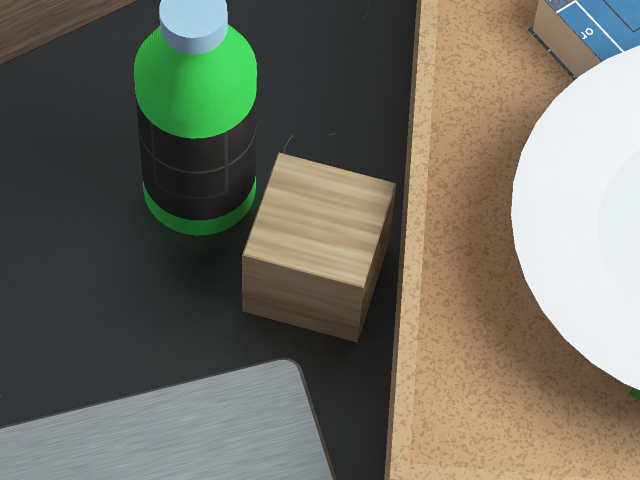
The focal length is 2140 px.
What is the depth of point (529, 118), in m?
1.10
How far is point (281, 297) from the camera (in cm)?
102.1
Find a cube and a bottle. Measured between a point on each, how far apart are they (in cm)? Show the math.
Cube: at (317, 247), depth ≈ 99.8 cm
Bottle: at (197, 118), depth ≈ 97.2 cm
Difference in the image plane ≈ 8.0 cm
Depth difference = 99.8 - 97.2 = 2.6 cm
Total distance = √(difference in the image plane² + depth difference²) = √(8.0² + 2.6²) = 8.4 cm
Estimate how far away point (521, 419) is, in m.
1.02
